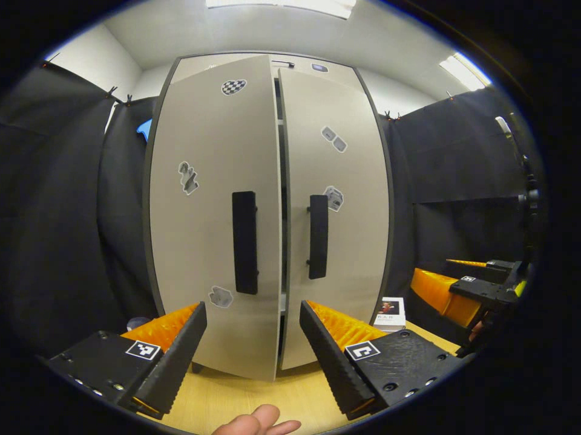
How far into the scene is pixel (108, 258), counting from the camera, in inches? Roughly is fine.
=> 22 in
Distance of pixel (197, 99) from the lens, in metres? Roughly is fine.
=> 0.26 m
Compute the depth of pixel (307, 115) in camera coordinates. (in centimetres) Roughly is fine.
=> 28 cm
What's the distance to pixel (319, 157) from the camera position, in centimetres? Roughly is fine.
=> 29 cm
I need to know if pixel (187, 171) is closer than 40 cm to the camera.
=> yes
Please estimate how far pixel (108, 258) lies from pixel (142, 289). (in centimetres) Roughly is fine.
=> 25 cm
